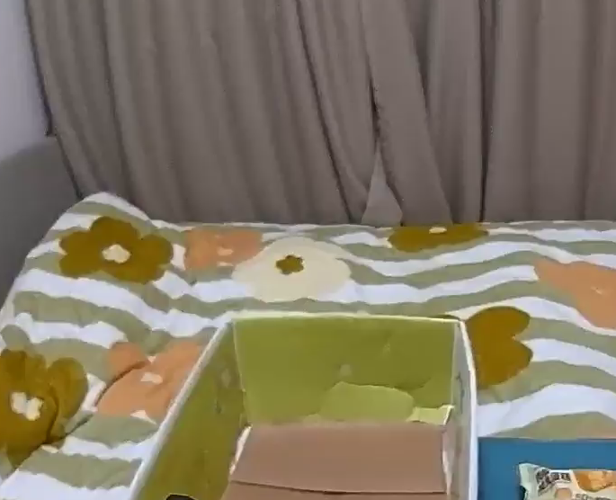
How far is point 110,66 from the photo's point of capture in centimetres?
141.0

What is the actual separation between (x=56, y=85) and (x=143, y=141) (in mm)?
336

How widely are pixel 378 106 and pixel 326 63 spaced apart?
0.174m

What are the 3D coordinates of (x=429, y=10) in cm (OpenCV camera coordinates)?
(26.7, -61.1, 128.0)

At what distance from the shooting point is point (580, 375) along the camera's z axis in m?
0.878

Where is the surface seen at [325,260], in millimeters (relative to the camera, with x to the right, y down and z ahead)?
(43, 25, 1386)

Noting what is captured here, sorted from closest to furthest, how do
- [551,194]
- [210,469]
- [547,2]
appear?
[210,469] < [547,2] < [551,194]

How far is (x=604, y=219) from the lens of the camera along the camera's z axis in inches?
57.03

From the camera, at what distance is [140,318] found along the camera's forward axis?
1206 mm

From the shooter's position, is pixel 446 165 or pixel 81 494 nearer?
pixel 81 494

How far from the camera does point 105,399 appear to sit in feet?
3.249

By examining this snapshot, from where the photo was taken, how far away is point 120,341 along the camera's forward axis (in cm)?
112.6

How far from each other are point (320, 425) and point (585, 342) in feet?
2.119

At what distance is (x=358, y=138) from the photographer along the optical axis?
4.628 feet

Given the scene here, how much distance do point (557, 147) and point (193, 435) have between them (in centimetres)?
125.7

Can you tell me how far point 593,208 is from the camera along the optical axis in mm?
1438

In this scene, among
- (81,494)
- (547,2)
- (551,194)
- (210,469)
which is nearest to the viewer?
(210,469)

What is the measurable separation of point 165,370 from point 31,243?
0.661 m

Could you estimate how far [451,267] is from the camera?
1.304 meters

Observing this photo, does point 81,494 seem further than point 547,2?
No

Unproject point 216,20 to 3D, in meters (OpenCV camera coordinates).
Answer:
(-0.261, -0.593, 1.338)

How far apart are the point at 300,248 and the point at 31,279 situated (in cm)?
69.3

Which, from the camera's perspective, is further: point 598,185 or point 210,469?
point 598,185
